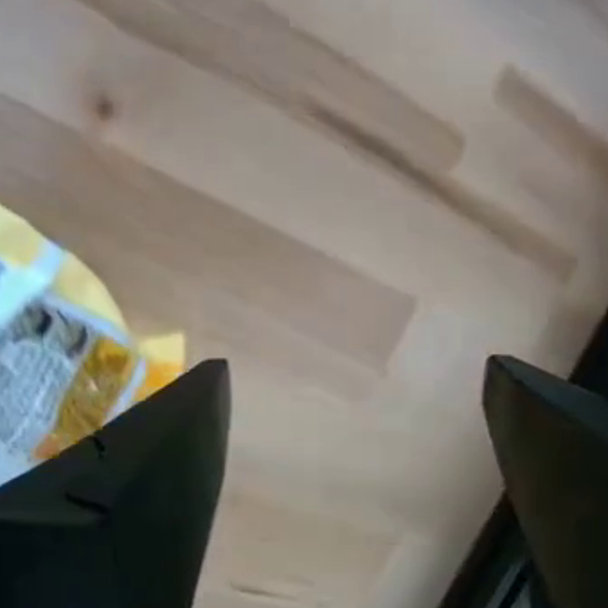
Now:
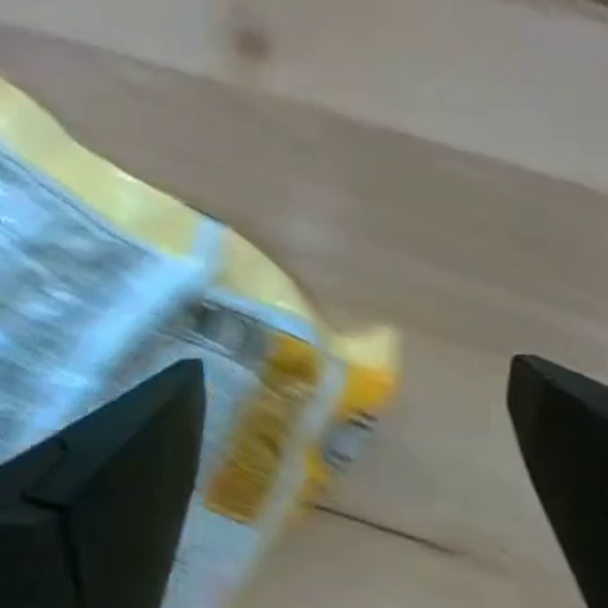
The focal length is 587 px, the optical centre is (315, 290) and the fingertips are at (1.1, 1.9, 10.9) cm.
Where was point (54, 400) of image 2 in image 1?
out of view
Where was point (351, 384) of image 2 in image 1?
[148, 374]
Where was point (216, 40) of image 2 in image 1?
[72, 94]
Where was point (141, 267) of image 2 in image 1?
out of view
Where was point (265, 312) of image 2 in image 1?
[90, 317]
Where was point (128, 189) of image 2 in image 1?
out of view
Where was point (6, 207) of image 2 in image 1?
out of view
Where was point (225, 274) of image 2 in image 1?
[58, 284]
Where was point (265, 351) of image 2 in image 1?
[88, 348]
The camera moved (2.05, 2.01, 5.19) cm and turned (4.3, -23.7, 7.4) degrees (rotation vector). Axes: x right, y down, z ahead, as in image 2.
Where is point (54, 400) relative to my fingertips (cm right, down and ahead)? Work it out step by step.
Match in image 1: out of view, so can't triangulate
Depth ≈ 11.2 cm
Right of the camera = (x − centre x) × depth ÷ focal length = (54 − 315) × 11.2 ÷ 587 = -5.0 cm
Down from the camera = (y − centre y) × depth ÷ focal length = (400 − 290) × 11.2 ÷ 587 = 2.1 cm
Offset = (right, down, depth) − fingertips = (-5.0, 2.1, 11.2) − (1.1, 1.9, 10.9) = (-6.1, 0.2, 0.3) cm
Between the fingers? no
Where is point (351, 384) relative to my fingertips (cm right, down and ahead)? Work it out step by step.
Match in image 1: (148, 374)
Lens distortion: small
With the camera's turn undone = (148, 374) rotated by (-4.3, 23.7, -7.4) degrees = (409, 422)
Disparity in x = 409 − 351 = 58 px
Pixels from centre = 409 − 315 = 94 px
Depth = (focal length × move right − pixels from centre × move ahead) ÷ disparity = (587 × 2.05 − 94 × 5.19) ÷ 58 = (1203.35 − 487.86) ÷ 58 = 715.49 ÷ 58 = 12.3 cm
Right of the camera = (x − centre x) × depth ÷ focal length = (351 − 315) × 12.3 ÷ 587 = 0.8 cm
Down from the camera = (y − centre y) × depth ÷ focal length = (384 − 290) × 12.3 ÷ 587 = 2.0 cm
Offset = (right, down, depth) − fingertips = (0.8, 2.0, 12.3) − (1.1, 1.9, 10.9) = (-0.3, 0.1, 1.4) cm
Between the fingers? maybe
